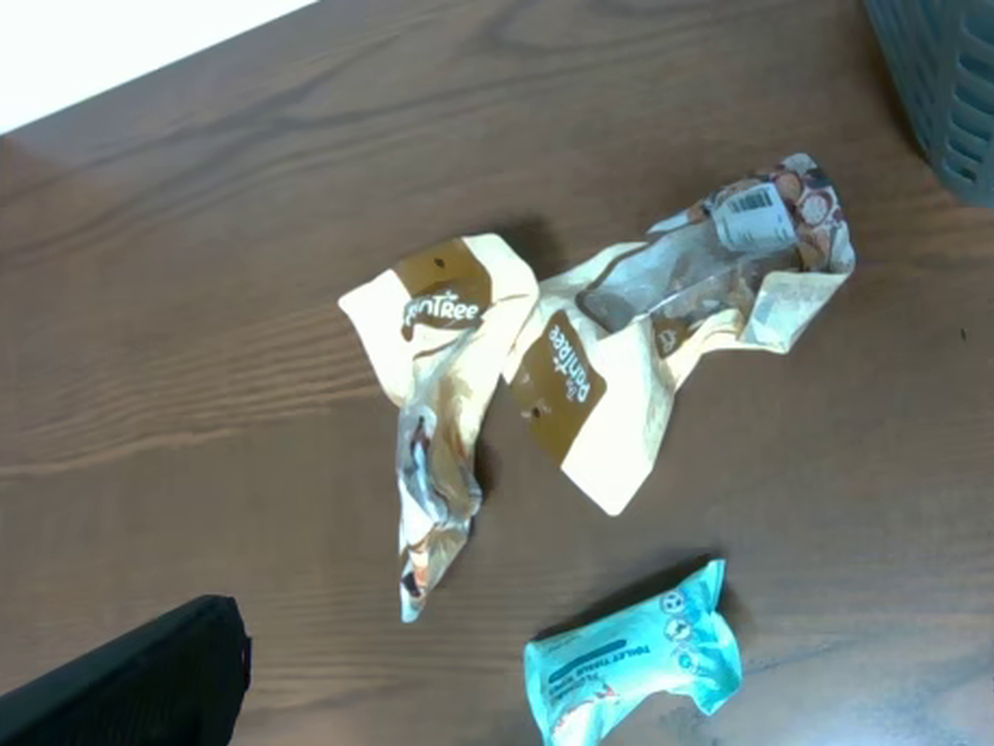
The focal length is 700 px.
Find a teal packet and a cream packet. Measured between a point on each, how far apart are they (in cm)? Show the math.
Teal packet: at (662, 647), depth ≈ 33.9 cm
Cream packet: at (724, 284), depth ≈ 37.4 cm
Offset in the image plane ≈ 18.5 cm
Depth offset = 37.4 - 33.9 = 3.5 cm
Distance = √(offset in the image plane² + depth offset²) = √(18.5² + 3.5²) = 18.8 cm
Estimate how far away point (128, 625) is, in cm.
50.7
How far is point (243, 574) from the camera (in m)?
0.483
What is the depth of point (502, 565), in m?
0.423
